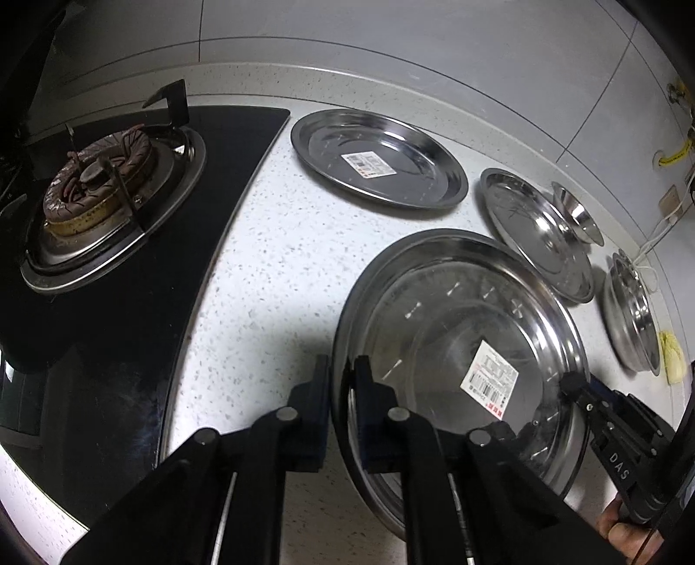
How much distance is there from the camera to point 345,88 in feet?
0.888

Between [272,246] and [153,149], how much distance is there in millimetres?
144

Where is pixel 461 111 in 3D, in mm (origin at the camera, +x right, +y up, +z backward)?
(162, 249, -280)

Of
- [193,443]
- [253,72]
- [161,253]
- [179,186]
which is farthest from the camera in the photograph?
[253,72]

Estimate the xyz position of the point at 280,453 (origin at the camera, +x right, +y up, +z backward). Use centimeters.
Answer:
(-1.8, -4.6, -6.5)

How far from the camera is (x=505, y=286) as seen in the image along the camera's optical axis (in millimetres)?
176

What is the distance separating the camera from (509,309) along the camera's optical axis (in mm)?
172

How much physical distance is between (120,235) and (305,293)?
12.8cm

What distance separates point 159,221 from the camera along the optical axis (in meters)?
0.137

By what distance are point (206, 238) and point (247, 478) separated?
135 millimetres

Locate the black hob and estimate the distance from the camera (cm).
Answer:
(130, 304), 11.3 cm

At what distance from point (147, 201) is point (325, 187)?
0.134 metres

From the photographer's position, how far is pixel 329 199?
190 mm

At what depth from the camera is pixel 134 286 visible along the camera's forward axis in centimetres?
11.8

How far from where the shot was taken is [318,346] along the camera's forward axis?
0.437 feet

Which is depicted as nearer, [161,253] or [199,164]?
[161,253]

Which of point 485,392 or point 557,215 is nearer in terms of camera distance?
point 485,392

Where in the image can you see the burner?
[100,183]

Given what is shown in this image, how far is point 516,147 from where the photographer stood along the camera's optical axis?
30.1cm
